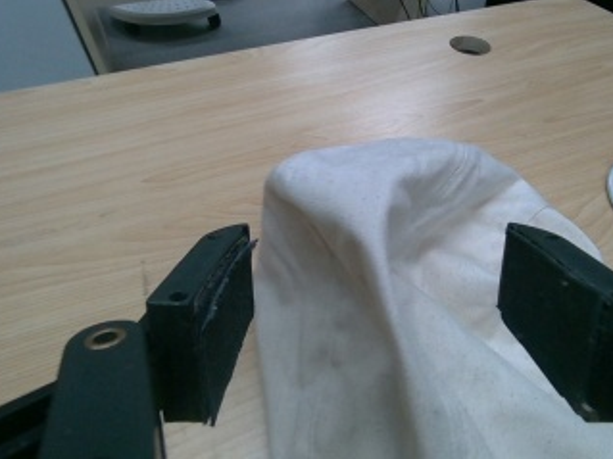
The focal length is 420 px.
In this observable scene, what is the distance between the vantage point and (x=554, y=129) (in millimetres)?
377

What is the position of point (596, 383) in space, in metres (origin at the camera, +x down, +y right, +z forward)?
(0.026, 0.050, 0.068)

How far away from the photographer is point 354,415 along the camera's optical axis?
6.89 inches

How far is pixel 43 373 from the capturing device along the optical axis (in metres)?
0.238

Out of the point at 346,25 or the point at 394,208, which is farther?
the point at 346,25

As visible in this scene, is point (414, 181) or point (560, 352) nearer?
point (560, 352)

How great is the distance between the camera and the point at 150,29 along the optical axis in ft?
5.774

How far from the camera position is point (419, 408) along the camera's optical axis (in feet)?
0.499

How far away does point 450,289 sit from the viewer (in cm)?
21.9

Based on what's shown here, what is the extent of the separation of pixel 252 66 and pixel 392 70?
5.98 inches

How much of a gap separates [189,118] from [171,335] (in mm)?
355

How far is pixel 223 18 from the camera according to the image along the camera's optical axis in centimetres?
182.9

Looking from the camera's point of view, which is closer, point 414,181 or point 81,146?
point 414,181

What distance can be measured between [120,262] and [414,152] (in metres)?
0.206

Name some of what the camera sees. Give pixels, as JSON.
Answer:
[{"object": "cream cap", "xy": [406, 287]}]

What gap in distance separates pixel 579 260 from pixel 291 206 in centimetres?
13.3

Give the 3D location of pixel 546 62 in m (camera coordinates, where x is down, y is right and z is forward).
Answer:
(-0.192, 0.276, 0.458)

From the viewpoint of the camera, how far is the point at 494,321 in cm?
21.8
